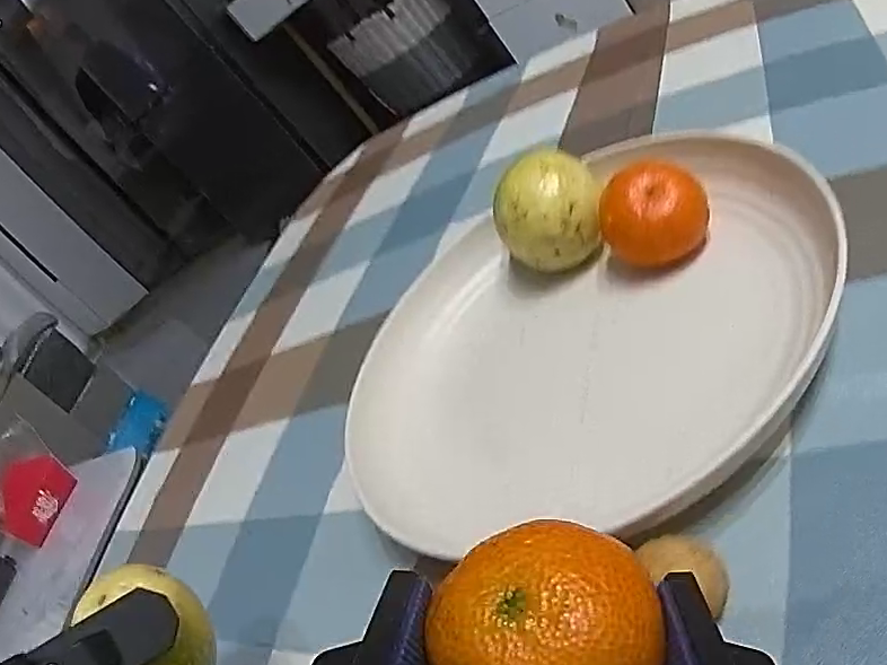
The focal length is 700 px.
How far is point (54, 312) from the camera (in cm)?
327.3
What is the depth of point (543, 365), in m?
0.291
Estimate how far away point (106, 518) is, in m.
0.761
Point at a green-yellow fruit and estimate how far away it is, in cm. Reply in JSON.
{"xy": [547, 209], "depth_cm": 28.7}
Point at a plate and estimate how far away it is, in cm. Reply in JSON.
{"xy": [564, 432], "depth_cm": 26.0}
